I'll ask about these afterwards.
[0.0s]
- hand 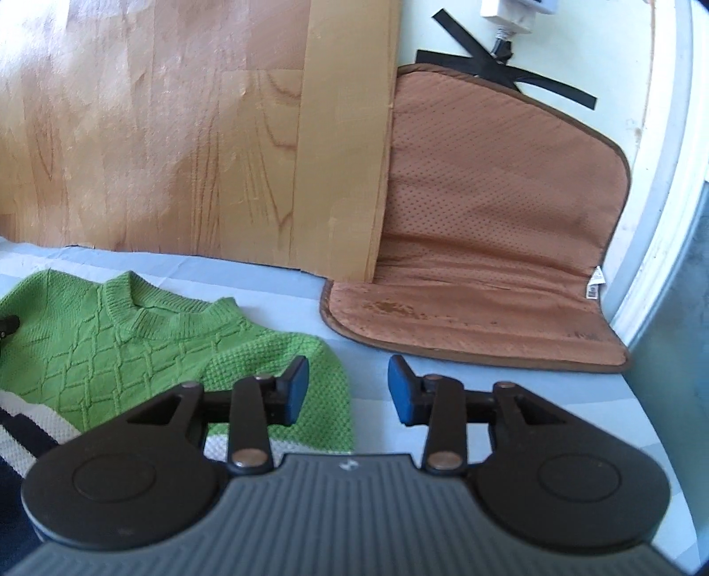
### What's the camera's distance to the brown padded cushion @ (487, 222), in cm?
The distance from the camera to the brown padded cushion @ (487, 222) is 34.0 cm.

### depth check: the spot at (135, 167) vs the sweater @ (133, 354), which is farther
Of the spot at (135, 167) and the sweater @ (133, 354), the one farther from the camera is the spot at (135, 167).

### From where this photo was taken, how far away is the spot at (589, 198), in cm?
The estimated depth of the spot at (589, 198) from the camera is 31.6 cm.

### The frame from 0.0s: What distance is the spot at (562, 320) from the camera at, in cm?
From where the picture was taken, the spot at (562, 320) is about 32.6 cm away.

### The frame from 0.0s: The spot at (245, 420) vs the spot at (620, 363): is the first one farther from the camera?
No.

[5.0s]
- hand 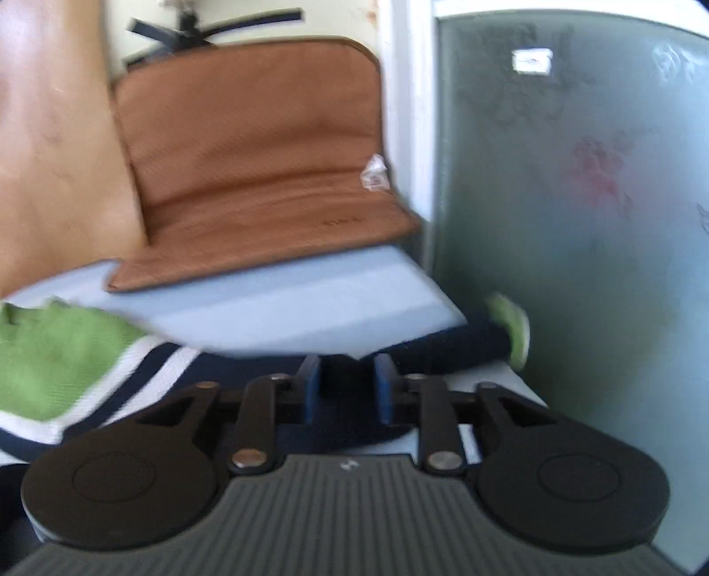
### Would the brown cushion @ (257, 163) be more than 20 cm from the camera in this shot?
Yes.

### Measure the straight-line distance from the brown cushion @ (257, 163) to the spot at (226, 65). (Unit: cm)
Straight-line distance, the brown cushion @ (257, 163) to the spot at (226, 65): 13.2 cm.

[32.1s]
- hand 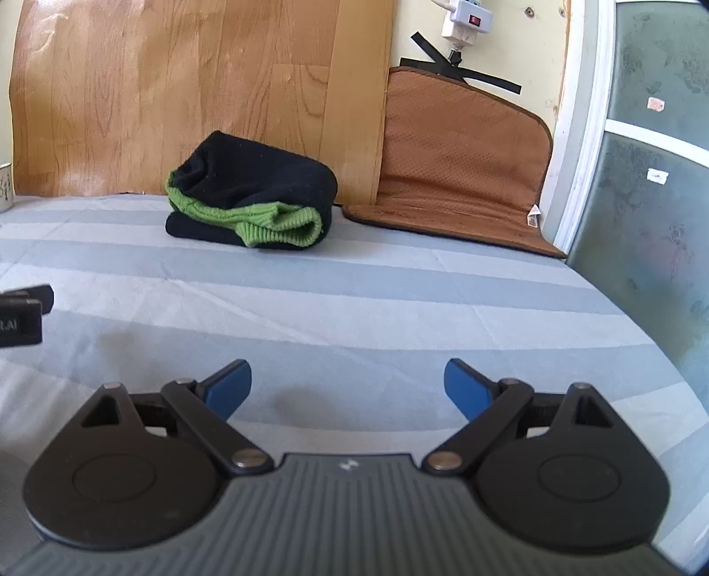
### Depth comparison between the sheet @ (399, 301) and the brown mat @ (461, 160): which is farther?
Between the sheet @ (399, 301) and the brown mat @ (461, 160), the object deeper in the scene is the brown mat.

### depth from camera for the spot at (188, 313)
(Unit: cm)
The depth of the spot at (188, 313) is 20.5 cm.

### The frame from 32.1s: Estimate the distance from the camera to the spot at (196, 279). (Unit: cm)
The z-distance from the camera to the spot at (196, 279) is 24.4 cm.

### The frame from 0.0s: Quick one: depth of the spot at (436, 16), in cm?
The scene depth at the spot at (436, 16) is 23.5 cm.

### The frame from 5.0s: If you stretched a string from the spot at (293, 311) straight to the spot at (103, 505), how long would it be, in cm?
Measured point to point, the spot at (293, 311) and the spot at (103, 505) are 21.6 cm apart.

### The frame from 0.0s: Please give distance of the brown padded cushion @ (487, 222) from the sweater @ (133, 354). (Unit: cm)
The Euclidean distance from the brown padded cushion @ (487, 222) to the sweater @ (133, 354) measures 37.0 cm.

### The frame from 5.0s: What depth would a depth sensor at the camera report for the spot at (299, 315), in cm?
The scene depth at the spot at (299, 315) is 24.6 cm.

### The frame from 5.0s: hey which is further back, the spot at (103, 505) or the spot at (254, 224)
Between the spot at (254, 224) and the spot at (103, 505), the one that lies farther from the camera is the spot at (254, 224).

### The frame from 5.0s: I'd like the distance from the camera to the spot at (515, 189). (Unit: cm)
The camera is separated from the spot at (515, 189) by 25.8 cm.

